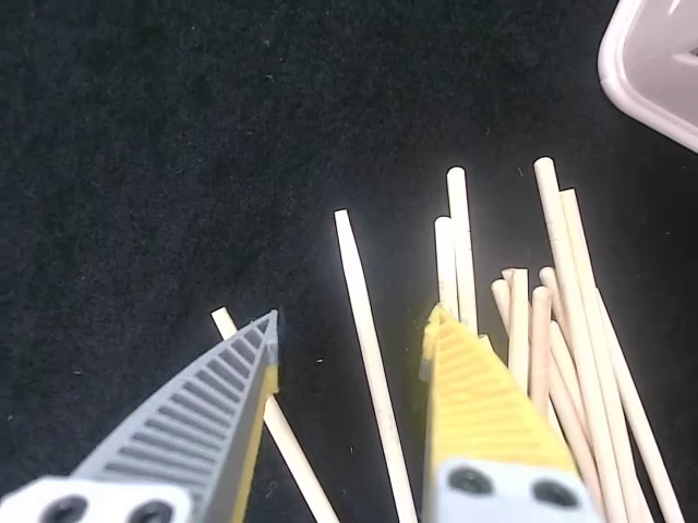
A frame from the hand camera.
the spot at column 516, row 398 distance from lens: 9.7 centimeters.
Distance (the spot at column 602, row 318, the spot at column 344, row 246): 8.7 centimeters.
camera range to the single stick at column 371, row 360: 15.8 centimeters.
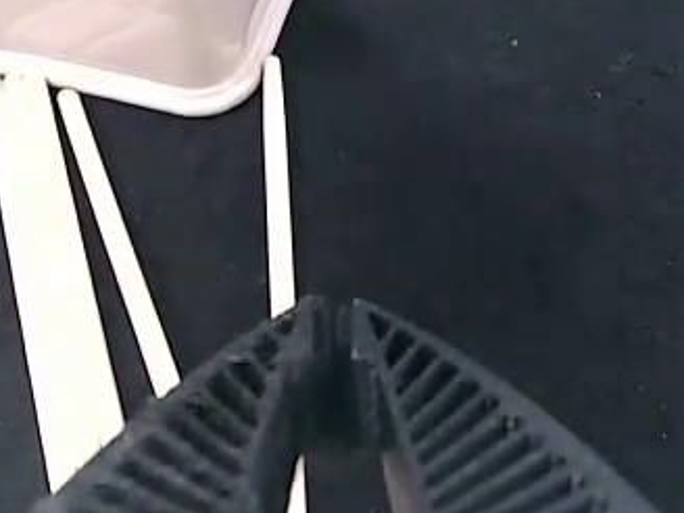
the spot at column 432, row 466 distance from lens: 10.2 centimeters.
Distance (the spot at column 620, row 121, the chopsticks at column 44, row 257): 14.1 centimeters.
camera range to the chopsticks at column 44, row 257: 22.0 centimeters.
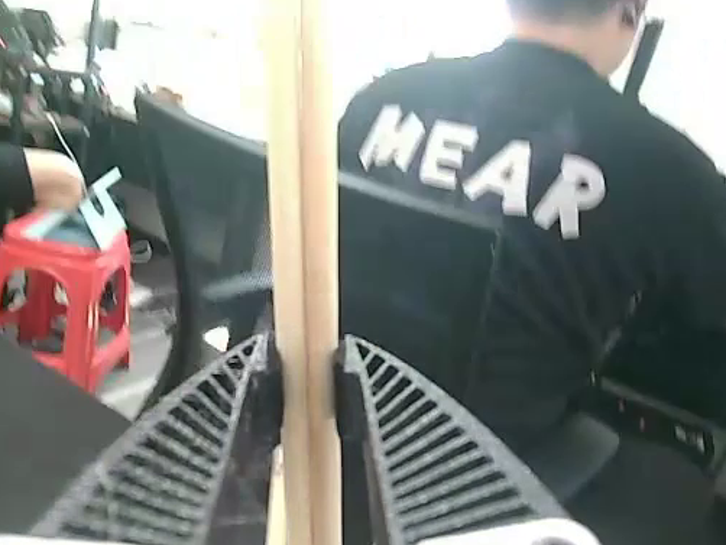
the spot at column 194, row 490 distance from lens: 8.7 centimeters.
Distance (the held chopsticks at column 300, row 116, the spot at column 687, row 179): 52.8 centimeters.
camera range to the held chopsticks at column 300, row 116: 10.8 centimeters.
